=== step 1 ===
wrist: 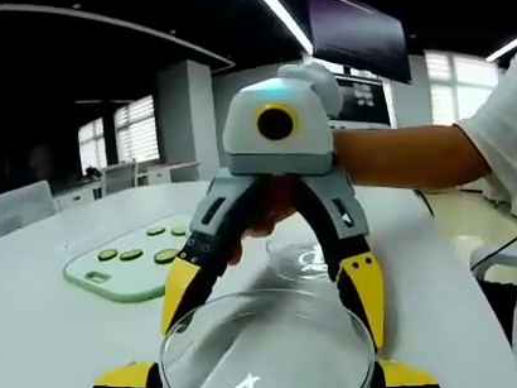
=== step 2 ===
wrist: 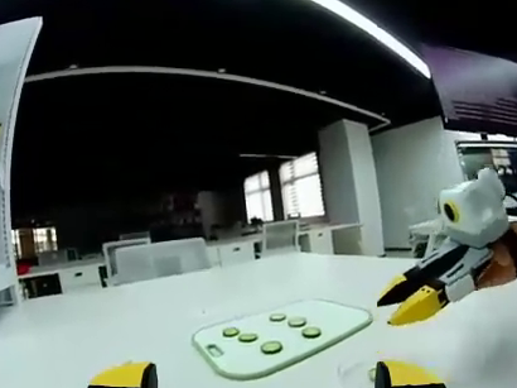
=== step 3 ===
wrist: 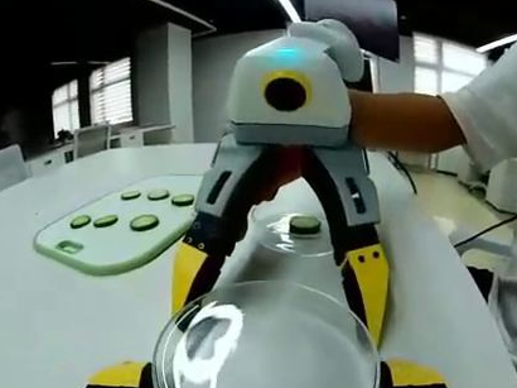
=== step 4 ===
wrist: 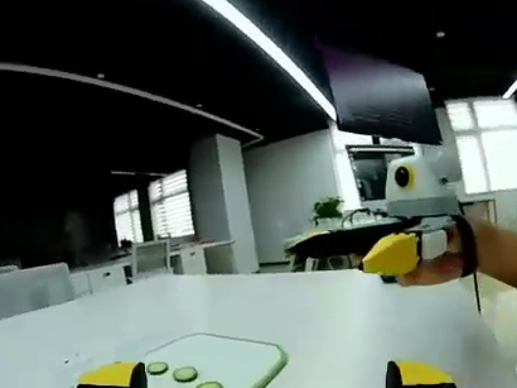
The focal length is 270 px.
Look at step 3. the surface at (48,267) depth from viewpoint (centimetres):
19.2
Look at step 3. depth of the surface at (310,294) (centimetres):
14.0
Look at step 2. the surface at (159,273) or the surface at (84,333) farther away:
surface at (159,273)
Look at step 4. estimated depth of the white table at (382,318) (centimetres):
35.5
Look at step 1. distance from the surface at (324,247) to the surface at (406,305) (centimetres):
8.0
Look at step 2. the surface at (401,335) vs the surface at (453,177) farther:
surface at (453,177)
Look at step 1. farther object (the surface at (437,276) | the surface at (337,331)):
surface at (437,276)
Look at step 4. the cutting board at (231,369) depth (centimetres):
27.3
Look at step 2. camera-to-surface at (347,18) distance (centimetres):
181.4
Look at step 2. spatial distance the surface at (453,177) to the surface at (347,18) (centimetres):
339.1
